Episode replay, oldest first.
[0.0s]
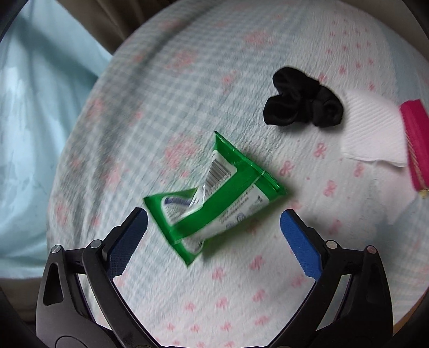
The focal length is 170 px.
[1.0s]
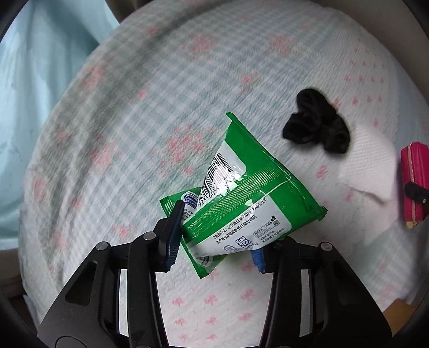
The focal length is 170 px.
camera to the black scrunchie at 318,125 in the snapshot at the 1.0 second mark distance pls About 11.8 cm
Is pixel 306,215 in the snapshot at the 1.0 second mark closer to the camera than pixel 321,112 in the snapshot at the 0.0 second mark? Yes
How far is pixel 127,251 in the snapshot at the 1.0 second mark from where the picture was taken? About 6.8 cm
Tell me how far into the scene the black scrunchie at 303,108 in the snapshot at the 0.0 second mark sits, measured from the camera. About 12.5 cm
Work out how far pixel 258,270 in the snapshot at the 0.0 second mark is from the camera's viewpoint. About 12.5 cm
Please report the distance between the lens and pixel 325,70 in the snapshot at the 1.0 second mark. About 15.2 cm
